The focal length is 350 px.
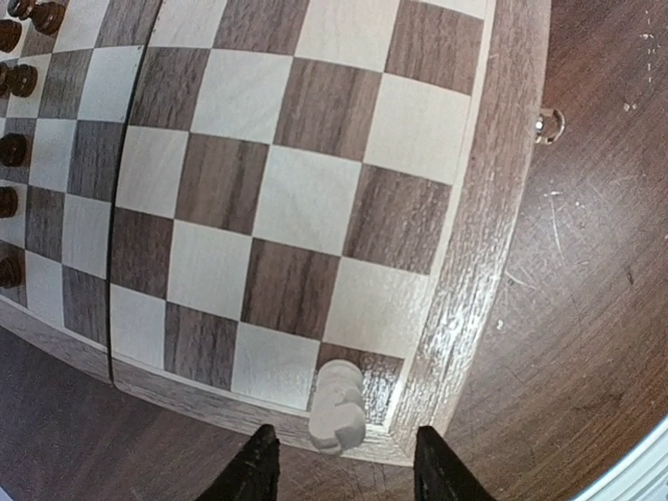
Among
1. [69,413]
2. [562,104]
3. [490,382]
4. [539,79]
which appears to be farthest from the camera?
[69,413]

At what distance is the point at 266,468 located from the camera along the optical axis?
7.8 cm

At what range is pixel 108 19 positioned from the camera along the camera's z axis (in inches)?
3.84

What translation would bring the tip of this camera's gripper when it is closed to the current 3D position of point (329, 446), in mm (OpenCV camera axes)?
(-5, -4, -8)

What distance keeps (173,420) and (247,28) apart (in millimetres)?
184

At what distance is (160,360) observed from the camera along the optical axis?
124mm

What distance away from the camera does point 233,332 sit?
0.12 m

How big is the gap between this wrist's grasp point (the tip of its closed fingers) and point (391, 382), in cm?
3.4

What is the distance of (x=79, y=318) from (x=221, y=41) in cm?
12.7

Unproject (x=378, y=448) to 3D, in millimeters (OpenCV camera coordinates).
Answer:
(14, 75, 128)

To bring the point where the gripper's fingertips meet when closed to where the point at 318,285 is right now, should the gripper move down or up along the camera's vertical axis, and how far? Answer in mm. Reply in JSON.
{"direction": "up", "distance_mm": 45}

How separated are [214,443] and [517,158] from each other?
19.1 cm

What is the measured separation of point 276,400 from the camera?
0.12 metres

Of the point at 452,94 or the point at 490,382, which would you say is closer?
the point at 452,94

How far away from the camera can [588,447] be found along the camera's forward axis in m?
0.15

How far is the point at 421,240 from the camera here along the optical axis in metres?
0.11

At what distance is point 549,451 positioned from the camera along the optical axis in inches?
6.06

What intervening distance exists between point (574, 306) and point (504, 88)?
10.2 centimetres

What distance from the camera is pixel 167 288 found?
0.12m

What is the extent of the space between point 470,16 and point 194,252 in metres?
0.13

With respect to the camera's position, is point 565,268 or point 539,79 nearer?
point 539,79

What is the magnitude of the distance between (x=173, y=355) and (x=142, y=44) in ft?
0.40

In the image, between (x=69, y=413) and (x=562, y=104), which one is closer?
(x=562, y=104)

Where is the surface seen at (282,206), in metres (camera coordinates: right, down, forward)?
(-0.020, -0.018, 0.111)

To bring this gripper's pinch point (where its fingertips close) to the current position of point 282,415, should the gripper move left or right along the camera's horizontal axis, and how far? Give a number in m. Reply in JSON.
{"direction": "left", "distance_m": 0.025}

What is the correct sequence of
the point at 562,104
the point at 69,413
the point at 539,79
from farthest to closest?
the point at 69,413, the point at 562,104, the point at 539,79

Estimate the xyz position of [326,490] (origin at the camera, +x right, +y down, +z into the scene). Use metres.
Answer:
(-0.010, 0.125, 0.164)
